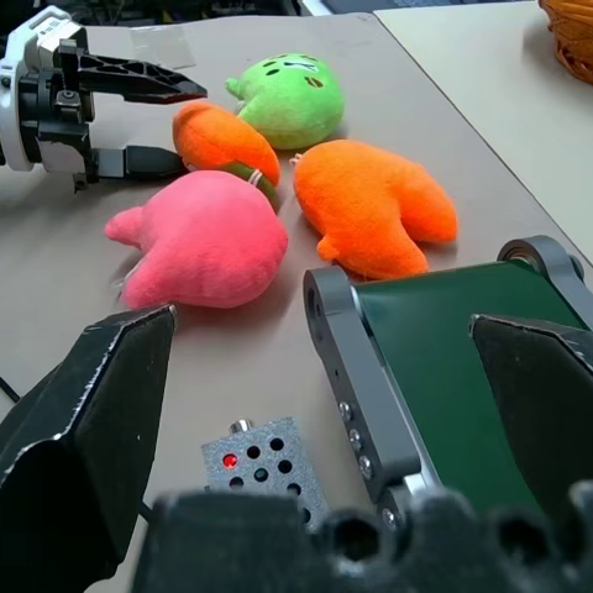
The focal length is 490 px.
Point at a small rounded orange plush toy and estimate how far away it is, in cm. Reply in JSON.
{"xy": [373, 203], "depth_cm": 28.6}
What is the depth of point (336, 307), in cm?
20.1
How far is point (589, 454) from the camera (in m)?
0.068
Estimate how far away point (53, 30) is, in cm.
32.5
